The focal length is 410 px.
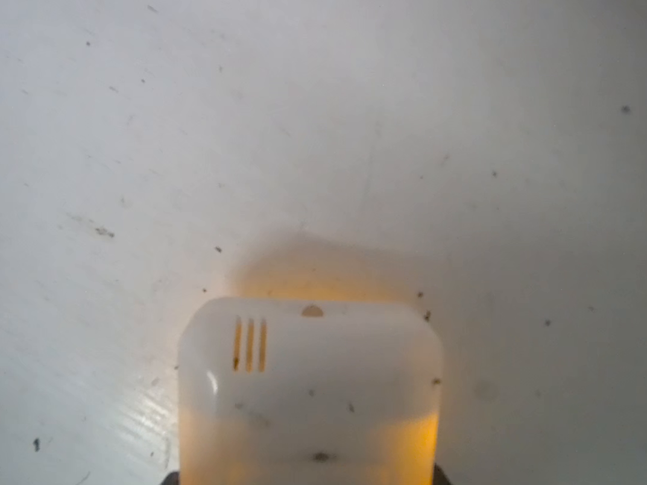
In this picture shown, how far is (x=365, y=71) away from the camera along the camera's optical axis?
93mm

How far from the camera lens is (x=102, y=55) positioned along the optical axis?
9.6 cm

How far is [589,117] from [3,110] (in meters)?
0.137

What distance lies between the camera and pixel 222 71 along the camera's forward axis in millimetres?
94

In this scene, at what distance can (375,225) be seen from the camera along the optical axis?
9.6cm

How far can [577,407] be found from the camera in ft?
0.320

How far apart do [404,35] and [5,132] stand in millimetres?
98

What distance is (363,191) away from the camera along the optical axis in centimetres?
9.5

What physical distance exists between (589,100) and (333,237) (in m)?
0.062

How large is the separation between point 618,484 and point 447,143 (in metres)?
0.087

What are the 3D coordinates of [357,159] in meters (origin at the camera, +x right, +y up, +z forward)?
(0.008, 0.018, 0.095)

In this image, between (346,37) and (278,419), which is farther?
(346,37)

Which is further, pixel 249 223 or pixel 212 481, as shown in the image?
pixel 249 223

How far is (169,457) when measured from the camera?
0.104m

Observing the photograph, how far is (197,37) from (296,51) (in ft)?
0.076

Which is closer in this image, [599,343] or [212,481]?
[212,481]

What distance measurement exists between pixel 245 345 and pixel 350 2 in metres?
0.073

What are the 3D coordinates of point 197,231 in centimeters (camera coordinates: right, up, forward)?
(-3.1, 0.2, 9.7)

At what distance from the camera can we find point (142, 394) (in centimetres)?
10.2

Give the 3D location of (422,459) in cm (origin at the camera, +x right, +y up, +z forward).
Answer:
(1.8, -3.8, 7.5)

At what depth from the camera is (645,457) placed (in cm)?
9.7
